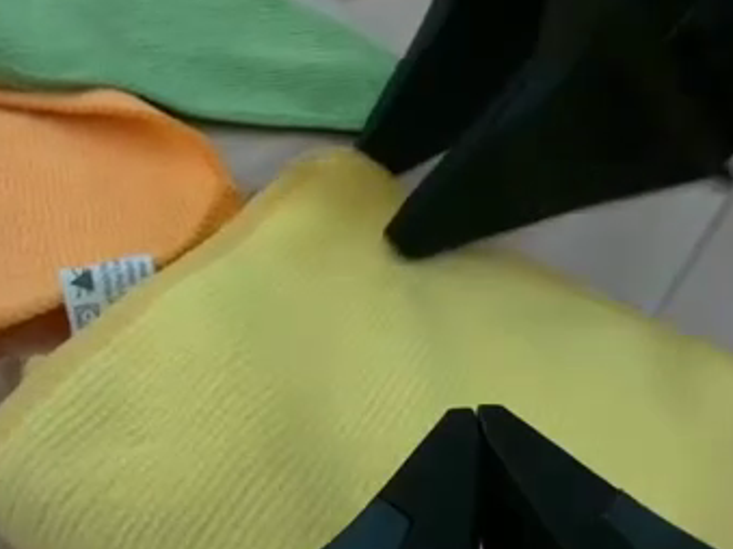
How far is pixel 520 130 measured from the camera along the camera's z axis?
154mm

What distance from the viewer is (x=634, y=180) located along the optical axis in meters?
0.160

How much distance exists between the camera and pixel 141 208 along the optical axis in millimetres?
200

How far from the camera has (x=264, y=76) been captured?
0.872 feet

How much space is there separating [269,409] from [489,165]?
0.239 ft

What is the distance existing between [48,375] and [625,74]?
125mm

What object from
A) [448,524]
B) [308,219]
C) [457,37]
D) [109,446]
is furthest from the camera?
[457,37]

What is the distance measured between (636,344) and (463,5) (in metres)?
0.105

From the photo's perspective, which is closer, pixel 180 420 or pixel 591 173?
pixel 180 420

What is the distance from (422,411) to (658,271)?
11.9 cm

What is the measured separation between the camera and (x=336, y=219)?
17.9 centimetres

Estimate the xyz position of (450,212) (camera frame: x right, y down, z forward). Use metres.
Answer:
(0.020, -0.014, 0.167)

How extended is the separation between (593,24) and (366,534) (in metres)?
0.114

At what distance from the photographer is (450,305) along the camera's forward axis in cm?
16.7

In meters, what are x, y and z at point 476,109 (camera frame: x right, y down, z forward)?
(0.033, -0.050, 0.212)

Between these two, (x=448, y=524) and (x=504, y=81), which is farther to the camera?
(x=504, y=81)

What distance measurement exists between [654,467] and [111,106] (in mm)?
184

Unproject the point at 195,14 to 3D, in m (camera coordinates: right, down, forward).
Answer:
(-0.069, -0.105, 0.293)

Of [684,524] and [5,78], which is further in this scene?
[5,78]

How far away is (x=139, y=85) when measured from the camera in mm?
239

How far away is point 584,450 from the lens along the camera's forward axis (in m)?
0.146

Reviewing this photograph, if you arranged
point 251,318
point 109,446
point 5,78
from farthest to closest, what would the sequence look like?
point 5,78 > point 251,318 > point 109,446

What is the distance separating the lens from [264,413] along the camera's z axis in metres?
0.134
